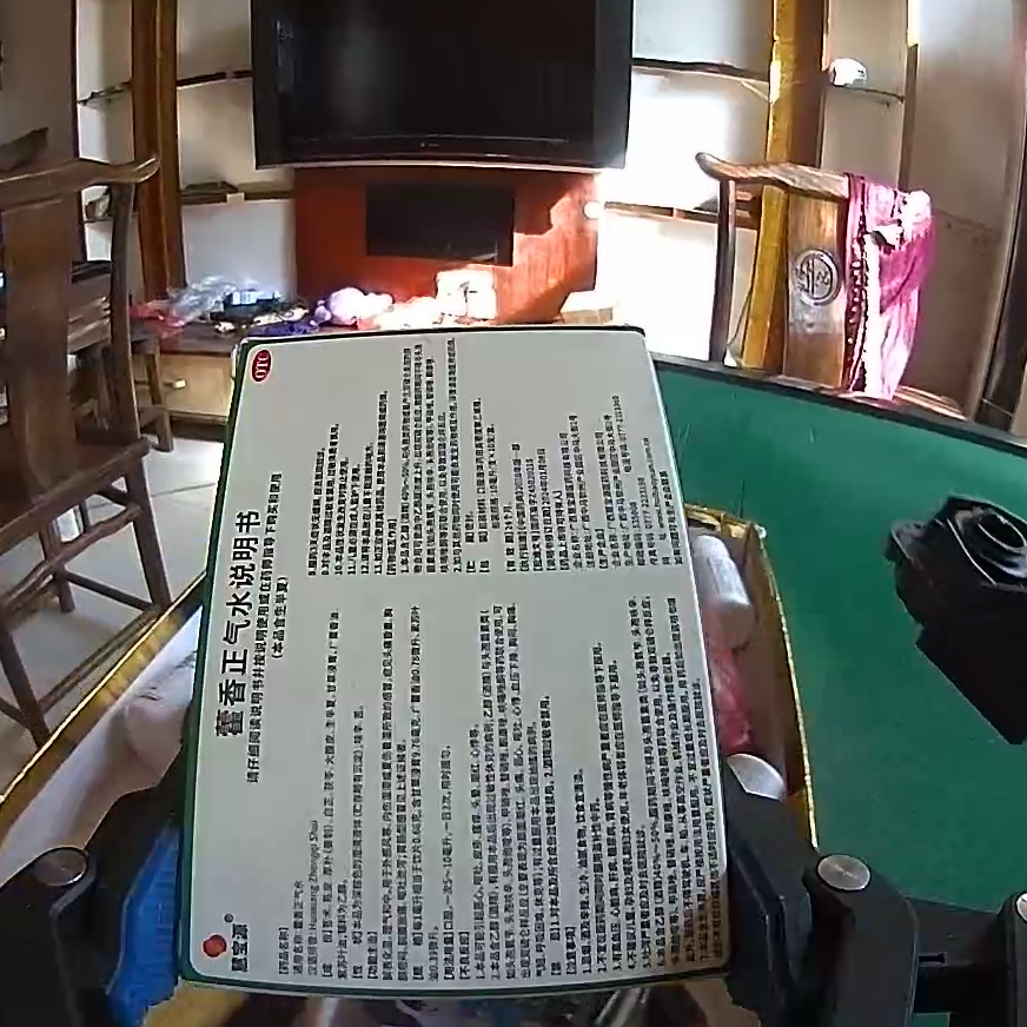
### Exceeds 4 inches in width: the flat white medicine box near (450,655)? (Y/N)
N.

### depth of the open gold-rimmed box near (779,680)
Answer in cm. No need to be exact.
That's 26 centimeters.

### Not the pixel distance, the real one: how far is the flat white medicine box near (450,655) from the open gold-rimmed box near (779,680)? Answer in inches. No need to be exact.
It's about 9 inches.

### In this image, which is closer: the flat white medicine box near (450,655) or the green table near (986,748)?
Looks like the flat white medicine box.

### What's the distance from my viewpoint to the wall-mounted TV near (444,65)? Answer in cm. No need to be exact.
Somewhere near 186 centimeters.

